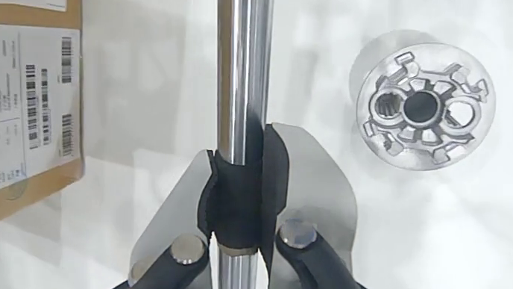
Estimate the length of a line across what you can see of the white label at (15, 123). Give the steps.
Physical size ≈ 10.2 cm
Edge pixels: (14, 25), (16, 181)
Apparent size = √((16 - 14)² + (181 - 25)²) = 156 px
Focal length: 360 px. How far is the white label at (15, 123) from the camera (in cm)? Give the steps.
Distance from the camera = focal length · physical size / apparent size = 360 · 10.2 / 156 = 23.5 cm
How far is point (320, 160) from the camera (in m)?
0.103
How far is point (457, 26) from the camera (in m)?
0.201
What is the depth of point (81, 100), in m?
0.291
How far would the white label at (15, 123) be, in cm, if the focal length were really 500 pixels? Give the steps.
Distance from the camera = focal length · physical size / apparent size = 500 · 10.2 / 156 = 32.7 cm
